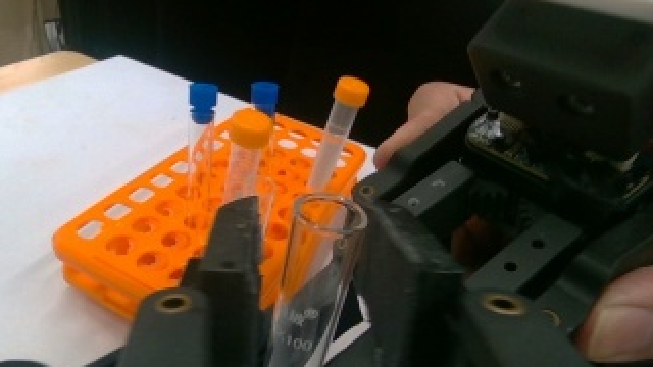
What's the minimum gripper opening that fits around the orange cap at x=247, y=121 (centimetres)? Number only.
2

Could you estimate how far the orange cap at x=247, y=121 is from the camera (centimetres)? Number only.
22

